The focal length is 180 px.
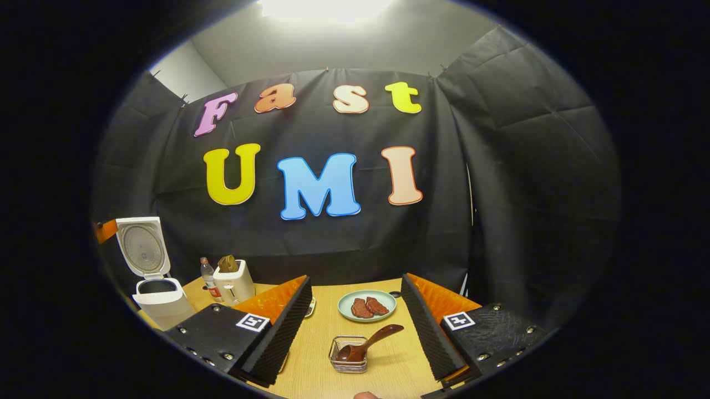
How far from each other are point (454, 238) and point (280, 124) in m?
1.057

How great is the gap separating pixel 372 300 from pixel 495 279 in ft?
1.804

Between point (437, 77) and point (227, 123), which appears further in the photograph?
point (437, 77)

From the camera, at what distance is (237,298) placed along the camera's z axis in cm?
44.9

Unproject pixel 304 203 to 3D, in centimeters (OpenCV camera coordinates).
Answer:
(-22.6, 0.5, 75.5)

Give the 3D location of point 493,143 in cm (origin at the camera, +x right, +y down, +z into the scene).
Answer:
(63.8, -30.9, 60.9)

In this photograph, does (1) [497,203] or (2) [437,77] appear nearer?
(1) [497,203]

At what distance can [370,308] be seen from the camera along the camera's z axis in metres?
0.477

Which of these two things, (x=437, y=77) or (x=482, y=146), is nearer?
(x=482, y=146)

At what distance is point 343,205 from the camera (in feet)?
2.509

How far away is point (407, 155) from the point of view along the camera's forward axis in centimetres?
79.8

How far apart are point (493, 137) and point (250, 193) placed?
116.9 centimetres

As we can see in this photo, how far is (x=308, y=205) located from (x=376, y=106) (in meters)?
0.666

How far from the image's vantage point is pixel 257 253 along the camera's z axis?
0.711 meters

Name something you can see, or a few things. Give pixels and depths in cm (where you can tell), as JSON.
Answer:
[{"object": "plate", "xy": [367, 306], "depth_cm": 49.7}, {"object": "spoon", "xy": [370, 342]}, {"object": "wire holder", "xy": [348, 354]}]

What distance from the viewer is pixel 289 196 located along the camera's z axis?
0.743 meters

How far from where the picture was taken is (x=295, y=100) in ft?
2.530

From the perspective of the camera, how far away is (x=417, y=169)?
806 millimetres
